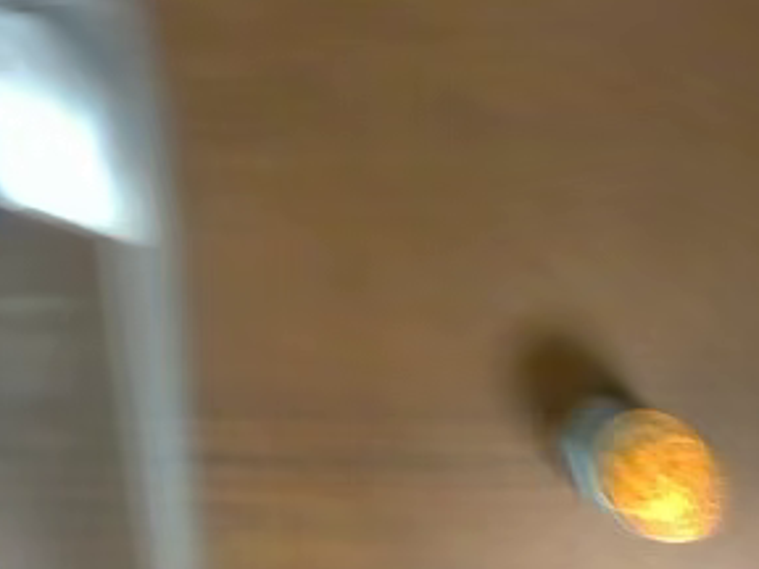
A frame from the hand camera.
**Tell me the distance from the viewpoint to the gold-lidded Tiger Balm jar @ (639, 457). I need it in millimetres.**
Looks like 307 mm.

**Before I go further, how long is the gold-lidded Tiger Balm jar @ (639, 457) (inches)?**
Roughly 2.8 in at its longest.

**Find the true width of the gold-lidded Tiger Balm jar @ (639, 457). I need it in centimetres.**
Around 4.2 cm across.

